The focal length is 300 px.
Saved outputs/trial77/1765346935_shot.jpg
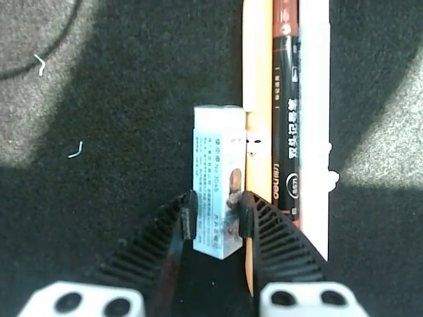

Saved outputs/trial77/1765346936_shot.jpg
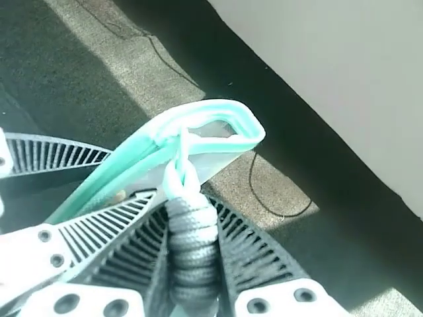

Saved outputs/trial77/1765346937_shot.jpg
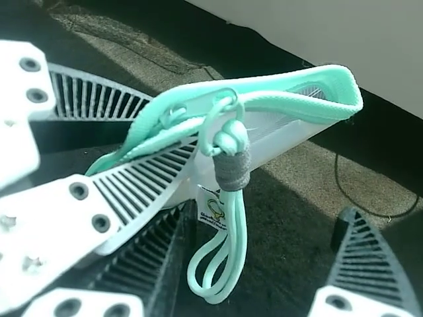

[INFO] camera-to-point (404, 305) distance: 0.080 m.
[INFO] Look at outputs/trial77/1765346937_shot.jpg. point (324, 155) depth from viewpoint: 0.364 m.
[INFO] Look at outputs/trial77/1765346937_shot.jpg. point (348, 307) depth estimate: 0.079 m.
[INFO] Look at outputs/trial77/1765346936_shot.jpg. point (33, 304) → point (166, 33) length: 0.461 m.
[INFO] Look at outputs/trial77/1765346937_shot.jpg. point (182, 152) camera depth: 0.115 m.
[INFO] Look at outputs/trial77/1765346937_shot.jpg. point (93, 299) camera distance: 0.073 m.
